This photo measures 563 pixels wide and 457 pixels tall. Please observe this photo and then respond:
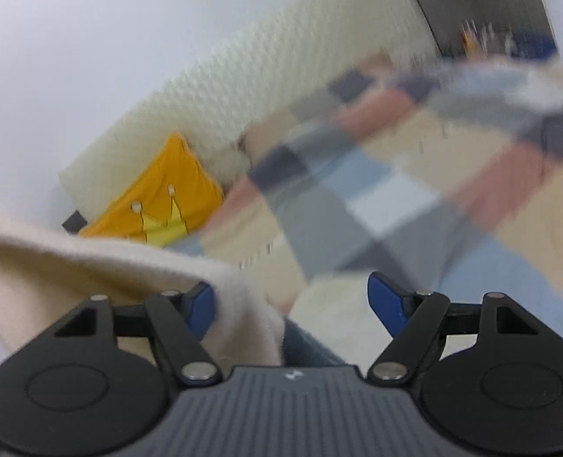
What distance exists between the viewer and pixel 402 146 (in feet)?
2.675

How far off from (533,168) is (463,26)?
3.951ft

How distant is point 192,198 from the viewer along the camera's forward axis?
119.6 centimetres

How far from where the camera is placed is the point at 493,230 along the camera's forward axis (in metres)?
0.433

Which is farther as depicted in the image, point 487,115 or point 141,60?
point 141,60

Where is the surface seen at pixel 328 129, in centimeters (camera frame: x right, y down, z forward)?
(14.6, -30.9, 97.4)

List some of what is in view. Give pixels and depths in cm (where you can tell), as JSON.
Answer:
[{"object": "checked bed", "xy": [400, 191], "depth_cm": 66.9}, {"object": "sweater", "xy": [85, 264]}]

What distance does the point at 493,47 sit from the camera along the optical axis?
1.075 m

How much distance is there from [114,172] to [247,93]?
675mm

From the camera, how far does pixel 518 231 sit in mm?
396

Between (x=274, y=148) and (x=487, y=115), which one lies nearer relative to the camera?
(x=487, y=115)

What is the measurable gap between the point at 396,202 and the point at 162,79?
111.2cm

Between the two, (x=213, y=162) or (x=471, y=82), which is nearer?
(x=471, y=82)

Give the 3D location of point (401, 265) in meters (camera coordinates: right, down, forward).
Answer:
(0.197, 0.064, 0.509)

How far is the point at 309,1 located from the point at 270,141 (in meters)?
0.630

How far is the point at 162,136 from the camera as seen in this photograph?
49.16 inches

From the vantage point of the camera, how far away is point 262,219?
36.87 inches

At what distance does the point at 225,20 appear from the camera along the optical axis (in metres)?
1.149
